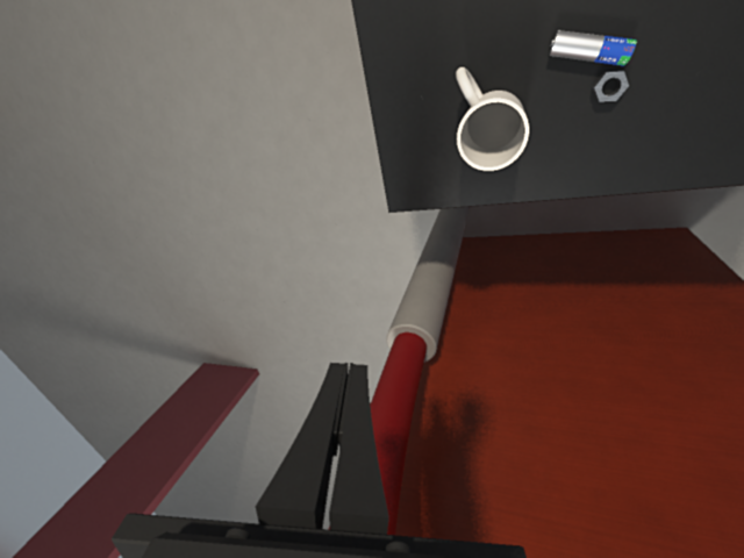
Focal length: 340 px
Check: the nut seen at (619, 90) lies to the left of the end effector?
No.
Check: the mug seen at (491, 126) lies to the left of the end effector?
No.
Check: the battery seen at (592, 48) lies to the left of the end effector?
No.
